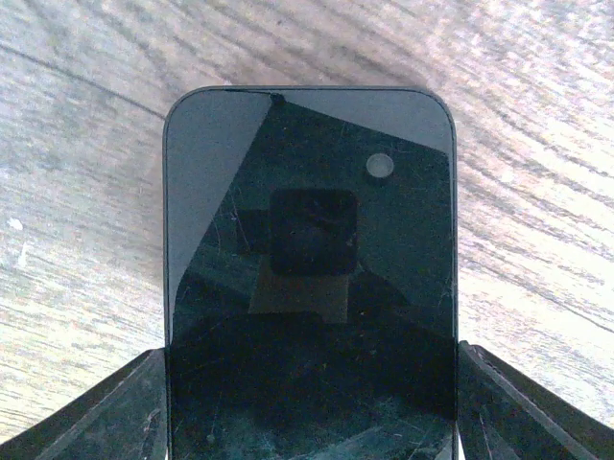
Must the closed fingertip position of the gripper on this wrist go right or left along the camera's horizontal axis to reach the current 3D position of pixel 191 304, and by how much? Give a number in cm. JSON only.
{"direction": "left", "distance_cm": 2.8}

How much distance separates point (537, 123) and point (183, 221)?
0.414 ft

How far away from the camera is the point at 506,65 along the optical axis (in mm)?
128

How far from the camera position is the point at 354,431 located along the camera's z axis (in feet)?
0.280

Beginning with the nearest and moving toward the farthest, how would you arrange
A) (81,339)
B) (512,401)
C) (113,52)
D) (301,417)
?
(512,401) < (301,417) < (113,52) < (81,339)

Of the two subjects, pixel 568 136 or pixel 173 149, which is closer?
pixel 173 149

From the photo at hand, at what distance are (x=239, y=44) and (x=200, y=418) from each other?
105mm

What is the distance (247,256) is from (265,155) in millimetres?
24

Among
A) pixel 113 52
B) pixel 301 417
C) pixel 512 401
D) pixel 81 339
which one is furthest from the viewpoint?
pixel 81 339

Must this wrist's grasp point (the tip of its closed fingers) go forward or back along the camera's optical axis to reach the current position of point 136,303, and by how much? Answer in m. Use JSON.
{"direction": "forward", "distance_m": 0.037}

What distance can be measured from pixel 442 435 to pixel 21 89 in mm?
148

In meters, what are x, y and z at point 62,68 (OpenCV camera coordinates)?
(-0.075, -0.050, 0.112)

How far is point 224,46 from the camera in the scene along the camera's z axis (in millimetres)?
116

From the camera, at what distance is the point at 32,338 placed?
0.428 feet

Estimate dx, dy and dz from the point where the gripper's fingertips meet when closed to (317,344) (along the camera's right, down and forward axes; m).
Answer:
(0.001, -0.009, -0.009)

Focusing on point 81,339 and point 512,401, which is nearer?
point 512,401

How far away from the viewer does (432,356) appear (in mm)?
87

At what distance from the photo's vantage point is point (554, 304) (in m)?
0.153

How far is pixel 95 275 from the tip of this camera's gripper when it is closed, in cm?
8.4

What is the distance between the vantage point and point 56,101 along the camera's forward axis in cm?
11.4

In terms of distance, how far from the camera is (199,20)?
113mm

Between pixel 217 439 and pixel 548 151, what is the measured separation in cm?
14.3

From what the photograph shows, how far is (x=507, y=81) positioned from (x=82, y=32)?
0.137m

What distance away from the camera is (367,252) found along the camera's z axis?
0.087 m

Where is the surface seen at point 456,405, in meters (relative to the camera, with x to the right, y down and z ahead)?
(0.026, 0.031, 0.066)

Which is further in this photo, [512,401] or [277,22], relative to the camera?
[277,22]

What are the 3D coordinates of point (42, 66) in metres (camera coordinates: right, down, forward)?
(-0.080, -0.050, 0.111)
